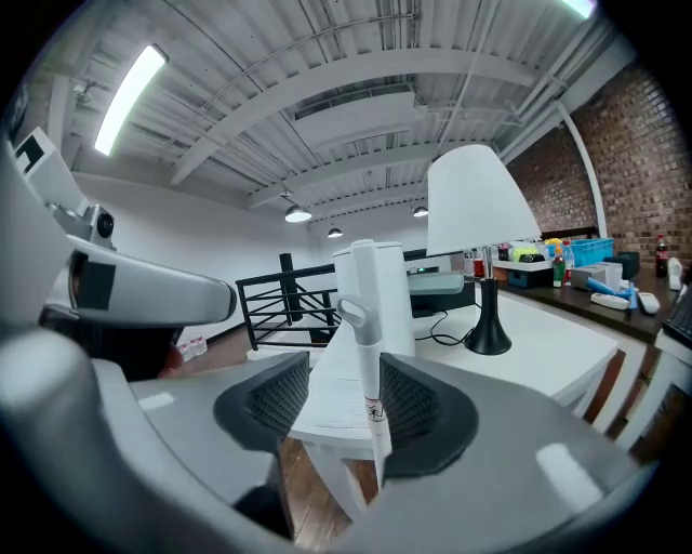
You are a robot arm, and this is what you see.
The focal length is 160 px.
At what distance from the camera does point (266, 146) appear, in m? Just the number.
2.02
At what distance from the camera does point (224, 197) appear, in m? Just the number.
2.68
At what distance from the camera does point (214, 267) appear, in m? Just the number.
2.50
